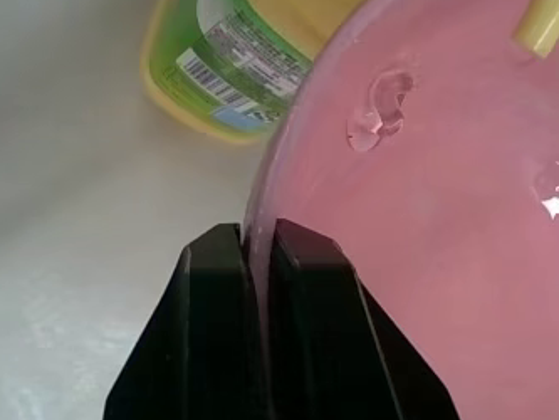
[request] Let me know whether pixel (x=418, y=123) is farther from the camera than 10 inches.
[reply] Nope
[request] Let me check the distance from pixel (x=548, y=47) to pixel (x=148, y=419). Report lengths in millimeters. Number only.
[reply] 84
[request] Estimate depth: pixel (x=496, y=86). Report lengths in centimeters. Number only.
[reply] 13.5
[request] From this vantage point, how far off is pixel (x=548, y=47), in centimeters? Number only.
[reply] 10.8
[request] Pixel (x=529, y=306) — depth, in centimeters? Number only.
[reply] 15.3
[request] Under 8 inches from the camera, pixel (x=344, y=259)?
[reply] Yep
